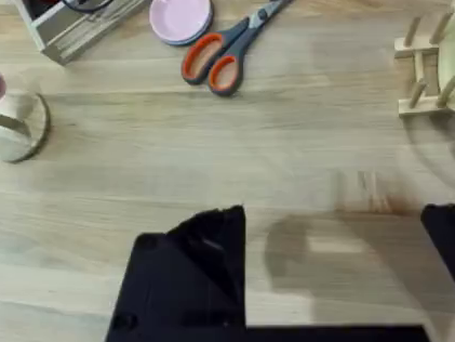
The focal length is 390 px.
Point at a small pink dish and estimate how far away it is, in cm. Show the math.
Position in the image: (181, 4)
Edge pixels: (150, 16), (211, 16)
Size in the image = 211 - 150 = 61 px
Real size ~ 7.9 cm
Depth = focal length * real size / size in the image = 390 * 7.9 / 61 = 50.5 cm
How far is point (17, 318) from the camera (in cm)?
48.9
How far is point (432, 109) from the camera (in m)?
0.398
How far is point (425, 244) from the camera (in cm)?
39.6
